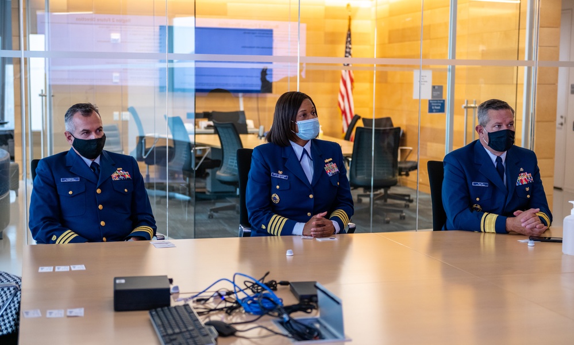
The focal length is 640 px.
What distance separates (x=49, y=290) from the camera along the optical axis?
81.4 inches

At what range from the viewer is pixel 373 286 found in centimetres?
218

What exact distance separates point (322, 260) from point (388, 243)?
0.47 meters

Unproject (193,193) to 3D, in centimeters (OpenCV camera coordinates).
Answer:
(-84, 19, 577)

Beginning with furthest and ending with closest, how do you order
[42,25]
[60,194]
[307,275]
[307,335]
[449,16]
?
[449,16] → [42,25] → [60,194] → [307,275] → [307,335]

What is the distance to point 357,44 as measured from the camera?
600cm

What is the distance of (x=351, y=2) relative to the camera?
19.7ft

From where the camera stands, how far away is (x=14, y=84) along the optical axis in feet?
16.5

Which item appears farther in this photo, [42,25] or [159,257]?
[42,25]

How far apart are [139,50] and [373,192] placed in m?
2.62

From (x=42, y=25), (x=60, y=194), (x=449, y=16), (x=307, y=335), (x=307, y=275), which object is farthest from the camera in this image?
(x=449, y=16)

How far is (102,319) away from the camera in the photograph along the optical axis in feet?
5.89

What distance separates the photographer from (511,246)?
9.41 ft

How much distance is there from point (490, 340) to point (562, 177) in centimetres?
918

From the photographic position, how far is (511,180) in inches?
135

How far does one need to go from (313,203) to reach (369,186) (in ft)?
9.50

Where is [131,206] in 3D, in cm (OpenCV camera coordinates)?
(-83, 18, 342)

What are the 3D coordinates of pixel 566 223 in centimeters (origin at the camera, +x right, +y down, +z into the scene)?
(117, 22, 267)

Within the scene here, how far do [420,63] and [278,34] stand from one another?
4.63ft

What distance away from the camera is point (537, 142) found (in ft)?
21.5

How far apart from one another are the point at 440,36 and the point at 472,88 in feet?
2.04

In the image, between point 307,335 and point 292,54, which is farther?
point 292,54

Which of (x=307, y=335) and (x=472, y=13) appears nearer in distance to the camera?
(x=307, y=335)
